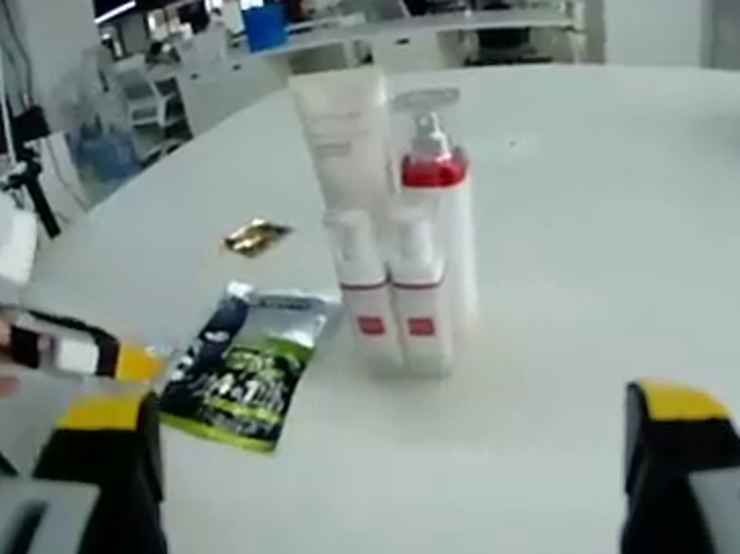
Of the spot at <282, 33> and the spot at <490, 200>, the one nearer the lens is the spot at <490, 200>.
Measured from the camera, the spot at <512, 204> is 0.43 meters away.
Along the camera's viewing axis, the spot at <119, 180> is 3.19 meters out.
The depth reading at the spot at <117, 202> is 0.67 meters.
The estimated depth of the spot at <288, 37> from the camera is 3.00 meters.
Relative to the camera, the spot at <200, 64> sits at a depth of 2.76 meters.
